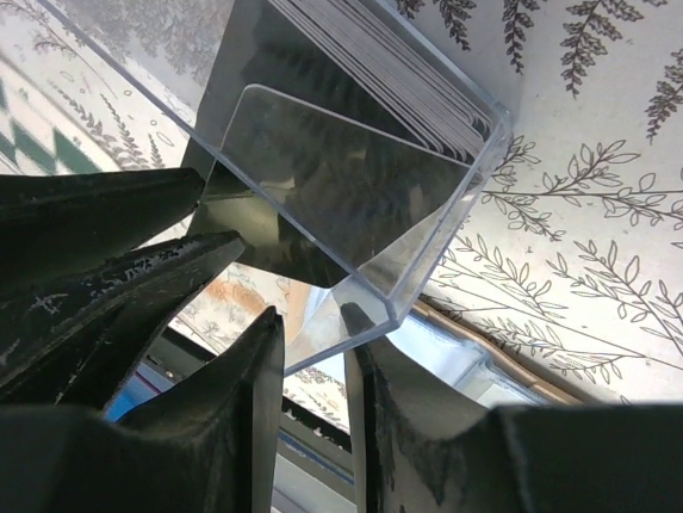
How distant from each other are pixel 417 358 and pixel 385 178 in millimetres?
126

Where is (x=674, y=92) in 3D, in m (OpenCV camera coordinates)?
(0.064, -0.032, 0.102)

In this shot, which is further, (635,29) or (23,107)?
(23,107)

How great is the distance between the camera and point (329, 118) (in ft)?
0.37

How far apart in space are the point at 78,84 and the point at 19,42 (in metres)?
0.04

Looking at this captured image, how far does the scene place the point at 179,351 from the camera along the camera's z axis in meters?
0.46

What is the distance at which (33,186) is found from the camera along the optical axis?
10.4cm

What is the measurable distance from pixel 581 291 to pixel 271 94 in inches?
4.02

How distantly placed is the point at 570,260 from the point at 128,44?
0.17m

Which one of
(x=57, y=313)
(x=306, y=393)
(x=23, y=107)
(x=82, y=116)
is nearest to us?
(x=57, y=313)

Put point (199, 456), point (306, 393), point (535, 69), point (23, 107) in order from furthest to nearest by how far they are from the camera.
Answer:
1. point (306, 393)
2. point (23, 107)
3. point (535, 69)
4. point (199, 456)

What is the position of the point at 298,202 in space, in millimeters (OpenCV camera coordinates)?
(-9, -12, 112)

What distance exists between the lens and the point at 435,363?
0.697 ft

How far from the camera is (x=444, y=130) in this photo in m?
0.11

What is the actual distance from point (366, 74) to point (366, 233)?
3.6 centimetres

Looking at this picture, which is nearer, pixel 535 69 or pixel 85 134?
pixel 535 69

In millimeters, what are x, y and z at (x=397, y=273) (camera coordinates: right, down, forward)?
(11, 3, 105)

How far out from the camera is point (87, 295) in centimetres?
9.8

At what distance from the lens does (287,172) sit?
0.11 metres

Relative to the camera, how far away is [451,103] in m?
0.12

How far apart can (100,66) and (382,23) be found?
0.467 feet

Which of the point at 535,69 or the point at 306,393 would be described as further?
the point at 306,393

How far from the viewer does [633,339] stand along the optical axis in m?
0.15
